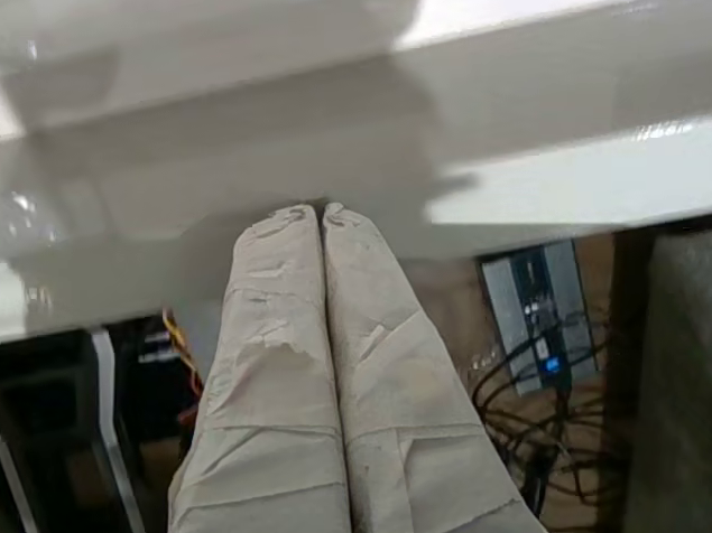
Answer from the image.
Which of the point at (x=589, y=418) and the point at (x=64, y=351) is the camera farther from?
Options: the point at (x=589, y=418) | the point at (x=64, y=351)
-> the point at (x=589, y=418)
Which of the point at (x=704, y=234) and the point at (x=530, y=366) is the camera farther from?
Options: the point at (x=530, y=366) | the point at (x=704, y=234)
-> the point at (x=530, y=366)
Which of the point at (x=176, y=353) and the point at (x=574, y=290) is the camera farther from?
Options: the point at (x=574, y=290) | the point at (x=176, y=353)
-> the point at (x=574, y=290)
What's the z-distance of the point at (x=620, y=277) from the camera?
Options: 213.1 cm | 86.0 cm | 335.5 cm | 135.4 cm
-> 86.0 cm
